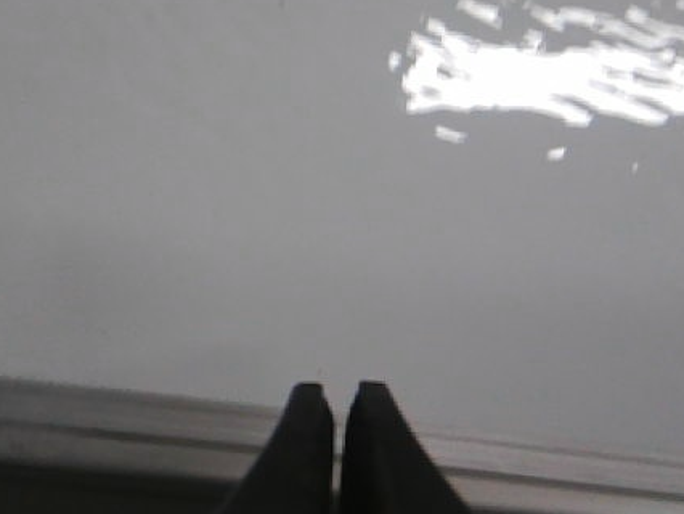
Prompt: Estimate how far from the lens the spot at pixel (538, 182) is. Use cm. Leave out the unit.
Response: 21.3

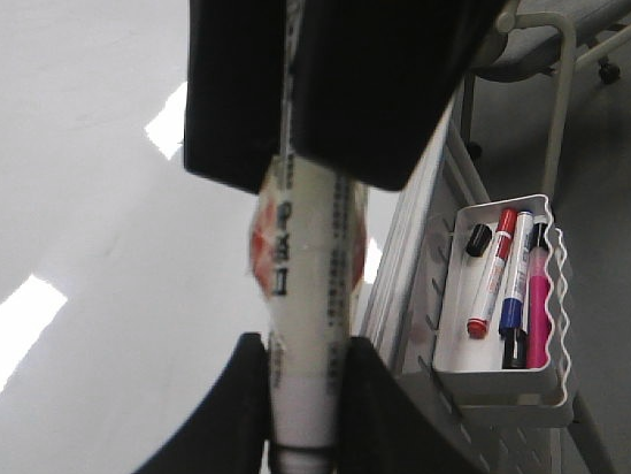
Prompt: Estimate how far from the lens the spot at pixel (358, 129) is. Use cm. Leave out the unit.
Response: 9.3

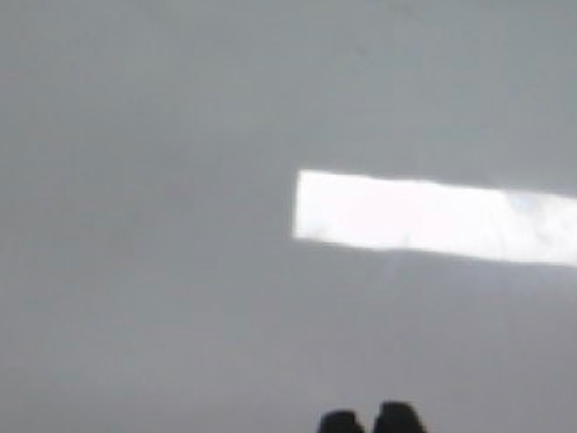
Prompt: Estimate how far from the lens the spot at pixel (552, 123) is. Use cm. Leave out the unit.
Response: 25.7

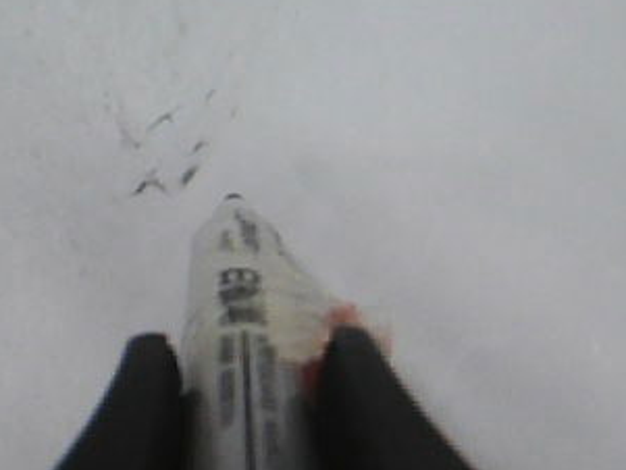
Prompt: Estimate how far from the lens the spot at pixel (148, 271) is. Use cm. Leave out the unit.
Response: 23.8

